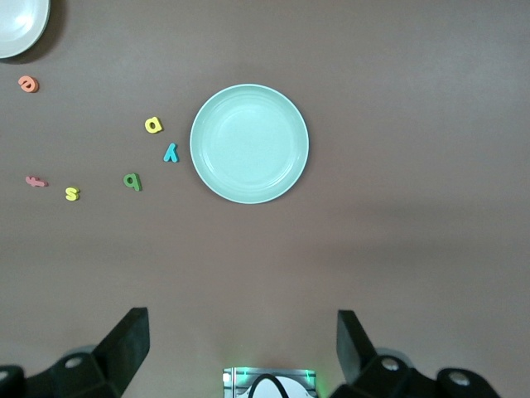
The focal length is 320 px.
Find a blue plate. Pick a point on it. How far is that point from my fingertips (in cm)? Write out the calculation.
Where the fingertips would meet: pixel (246, 317), depth ≈ 16.4 cm
Blue plate: pixel (249, 140), depth ≈ 55.6 cm
Ahead = object depth - fingertip depth = 55.6 - 16.4 = 39.2 cm
Right of the fingertips ≈ -1.9 cm
Down from the fingertips ≈ -16.3 cm
Straight-line distance = sqrt(ahead^2 + right^2 + down^2) = sqrt(39.2^2 + (-1.9)^2 + (-16.3)^2) = 42.5 cm
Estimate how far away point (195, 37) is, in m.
0.52
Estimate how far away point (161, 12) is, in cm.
51.1
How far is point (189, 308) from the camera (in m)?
0.64
